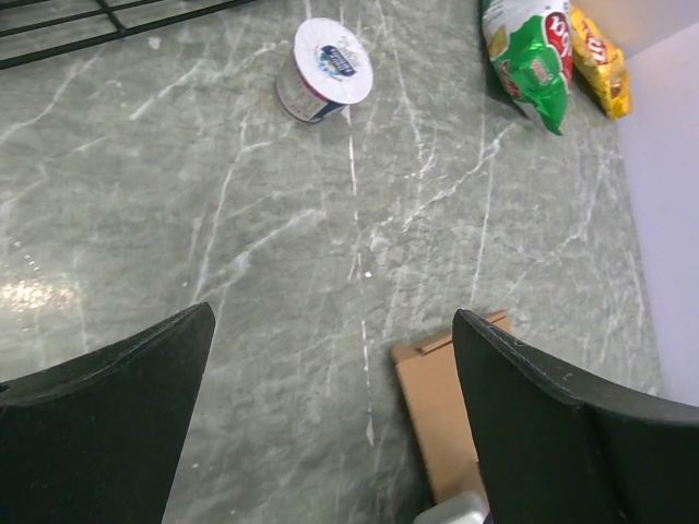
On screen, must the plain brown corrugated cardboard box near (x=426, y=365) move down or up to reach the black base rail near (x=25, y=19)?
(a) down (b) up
(b)

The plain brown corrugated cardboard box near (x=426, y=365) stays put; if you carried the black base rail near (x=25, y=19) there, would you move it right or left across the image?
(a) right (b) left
(a)

